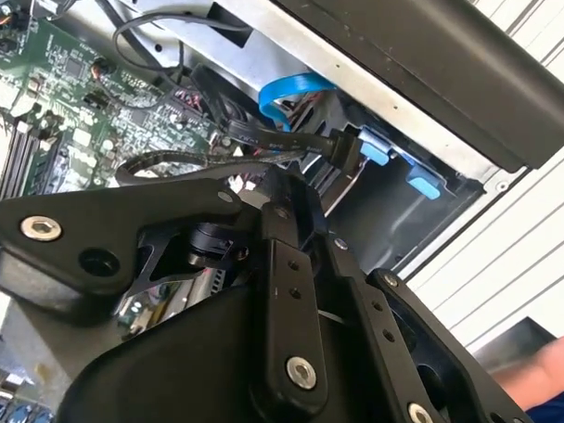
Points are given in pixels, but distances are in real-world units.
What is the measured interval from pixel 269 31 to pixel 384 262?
139 millimetres

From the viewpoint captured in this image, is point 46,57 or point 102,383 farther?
point 46,57

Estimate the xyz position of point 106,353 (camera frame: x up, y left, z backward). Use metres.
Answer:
(-0.024, 0.030, -0.061)

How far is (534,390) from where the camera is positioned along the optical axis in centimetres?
58.9

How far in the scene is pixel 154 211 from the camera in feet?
0.292

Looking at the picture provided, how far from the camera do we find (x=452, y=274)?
400mm

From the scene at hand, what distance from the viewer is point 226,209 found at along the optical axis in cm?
10.6

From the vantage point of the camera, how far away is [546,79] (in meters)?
0.145

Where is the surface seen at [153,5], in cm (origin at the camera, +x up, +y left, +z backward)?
(11.0, 6.8, -19.1)

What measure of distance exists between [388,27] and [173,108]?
211 mm

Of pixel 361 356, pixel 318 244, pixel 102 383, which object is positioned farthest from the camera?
pixel 318 244

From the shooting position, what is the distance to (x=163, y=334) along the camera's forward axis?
68 mm

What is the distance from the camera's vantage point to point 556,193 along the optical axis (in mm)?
345

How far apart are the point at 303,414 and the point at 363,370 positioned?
0.077ft

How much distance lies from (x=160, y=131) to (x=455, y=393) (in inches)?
11.26

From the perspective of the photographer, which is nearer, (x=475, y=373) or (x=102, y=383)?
(x=102, y=383)

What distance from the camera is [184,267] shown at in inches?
4.17

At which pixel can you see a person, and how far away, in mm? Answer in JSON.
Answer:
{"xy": [541, 385], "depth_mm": 588}
